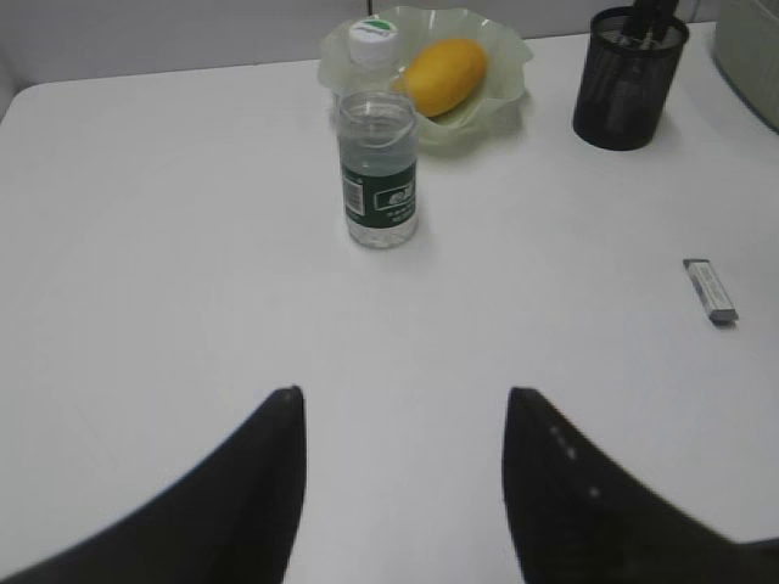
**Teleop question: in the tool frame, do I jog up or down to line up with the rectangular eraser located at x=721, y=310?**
Down

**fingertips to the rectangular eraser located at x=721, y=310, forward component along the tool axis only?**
28.9 centimeters

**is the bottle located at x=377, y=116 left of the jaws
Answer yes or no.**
Yes

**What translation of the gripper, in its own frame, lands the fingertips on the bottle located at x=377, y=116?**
1.3 centimeters left, 2.8 centimeters up, 31.7 centimeters forward

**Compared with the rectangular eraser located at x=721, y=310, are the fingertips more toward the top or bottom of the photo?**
Bottom

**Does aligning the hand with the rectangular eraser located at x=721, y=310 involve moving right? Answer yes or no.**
Yes

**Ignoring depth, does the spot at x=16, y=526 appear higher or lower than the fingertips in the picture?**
Lower

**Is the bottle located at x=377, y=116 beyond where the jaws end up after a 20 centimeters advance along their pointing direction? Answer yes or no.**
Yes

